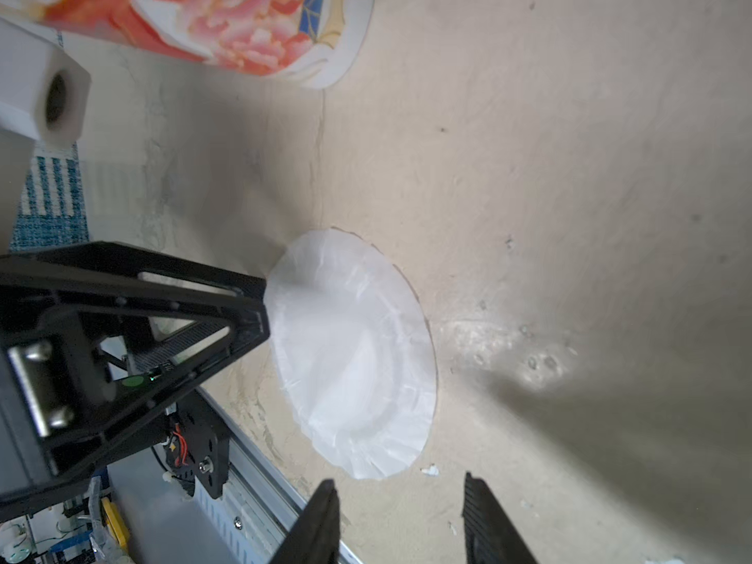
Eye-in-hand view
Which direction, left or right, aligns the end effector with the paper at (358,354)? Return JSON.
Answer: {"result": "left"}
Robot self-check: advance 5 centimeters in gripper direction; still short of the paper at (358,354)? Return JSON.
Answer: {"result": true}
